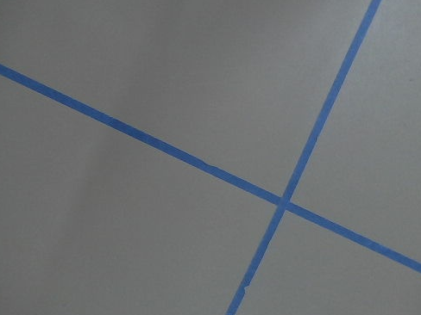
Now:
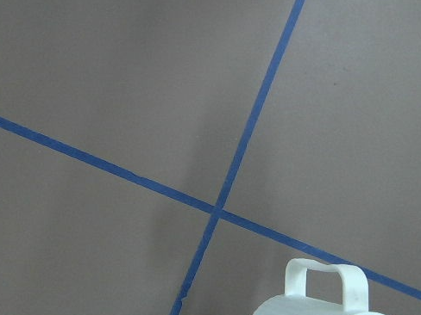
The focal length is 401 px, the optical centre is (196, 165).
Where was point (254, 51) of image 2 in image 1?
[330, 43]
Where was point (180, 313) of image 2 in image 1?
[242, 301]
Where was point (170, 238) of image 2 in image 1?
[236, 227]
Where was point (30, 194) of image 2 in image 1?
[104, 176]
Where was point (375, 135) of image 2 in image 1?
out of view
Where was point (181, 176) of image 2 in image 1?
[250, 166]
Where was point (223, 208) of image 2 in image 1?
[289, 200]
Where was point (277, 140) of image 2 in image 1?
[348, 135]
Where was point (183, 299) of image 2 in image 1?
[246, 288]
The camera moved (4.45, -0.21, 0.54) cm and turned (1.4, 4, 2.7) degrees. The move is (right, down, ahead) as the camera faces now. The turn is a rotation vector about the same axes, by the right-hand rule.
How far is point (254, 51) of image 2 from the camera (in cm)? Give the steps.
Match in image 1: (330, 43)
Lens distortion: small
Corrected for the turn = (330, 43) rotated by (-1.4, -4, -2.7) degrees = (293, 51)
Parallax in x = 293 - 254 = 39 px
Pixels from centre = 293 - 196 = 97 px
Depth = (focal length * move right - pixels from centre * move ahead) / parallax = (401 * 4.45 - 97 * 0.54) / 39 = (1784.45 - 52.38) / 39 = 1732.07 / 39 = 44.4 cm
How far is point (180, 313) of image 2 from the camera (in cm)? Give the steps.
Match in image 1: (242, 301)
Lens distortion: small
Corrected for the turn = (242, 301) rotated by (-1.4, -4, -2.7) degrees = (221, 309)
Parallax in x = 221 - 180 = 41 px
Pixels from centre = 221 - 196 = 25 px
Depth = (focal length * move right - pixels from centre * move ahead) / parallax = (401 * 4.45 - 25 * 0.54) / 41 = (1784.45 - 13.5) / 41 = 1770.95 / 41 = 43.2 cm
